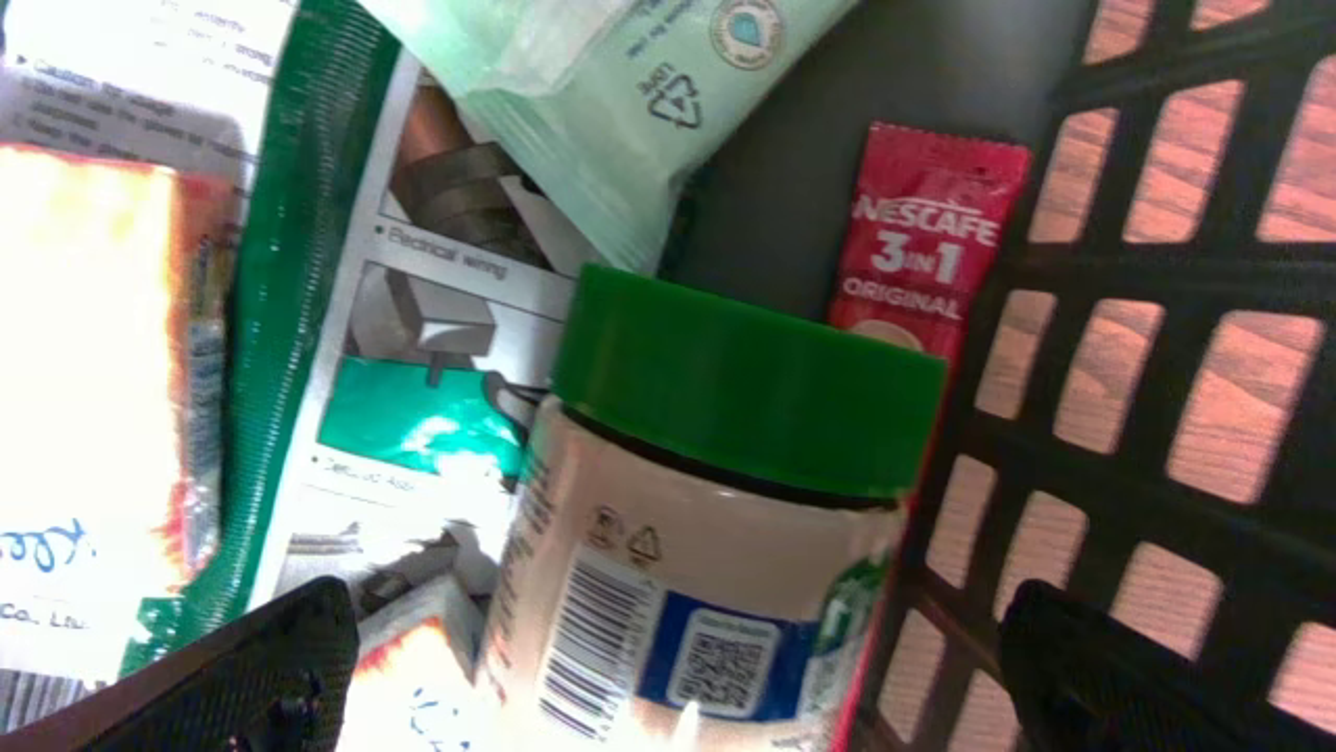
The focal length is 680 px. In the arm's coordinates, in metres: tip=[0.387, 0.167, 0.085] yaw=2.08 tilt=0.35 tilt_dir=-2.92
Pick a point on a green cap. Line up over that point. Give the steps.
Green cap: at (785, 400)
Spot straight below the gripper: (666, 616)
Offset right in the image: about 0.016 m
Offset up in the image: about 0.031 m
Image right, in the arm's axes = (cos(yaw), sin(yaw)) = (cos(2.08), sin(2.08)) = (-0.487, 0.873)
Image up, in the arm's axes = (-sin(yaw), cos(yaw)) = (-0.873, -0.487)
Move = offset right * image right + offset up * image up = 0.016 * (-0.487, 0.873) + 0.031 * (-0.873, -0.487) = (-0.035, -0.001) m
New position = tip + move = (0.387, 0.167) + (-0.035, -0.001) = (0.352, 0.166) m
Length of the move = sqrt((-0.035)^2 + (-0.001)^2) = 0.035 m
Lined up to begin with (within 0.02 m)? 0.035 >= 0.02, so no
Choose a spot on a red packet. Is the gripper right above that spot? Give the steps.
Red packet: at (940, 180)
Spot straight below the gripper: (666, 616)
Offset right in the image: about 0.065 m
Offset up in the image: about 0.070 m
Image right, in the arm's axes = (cos(yaw), sin(yaw)) = (cos(2.08), sin(2.08)) = (-0.487, 0.873)
Image up, in the arm's axes = (-sin(yaw), cos(yaw)) = (-0.873, -0.487)
Move = offset right * image right + offset up * image up = 0.065 * (-0.487, 0.873) + 0.070 * (-0.873, -0.487) = (-0.093, 0.023) m
New position = tip + move = (0.387, 0.167) + (-0.093, 0.023) = (0.294, 0.190) m
Length of the move = sqrt((-0.093)^2 + 0.023^2) = 0.096 m
Lined up (within 0.02 m)? 0.096 >= 0.02, so no
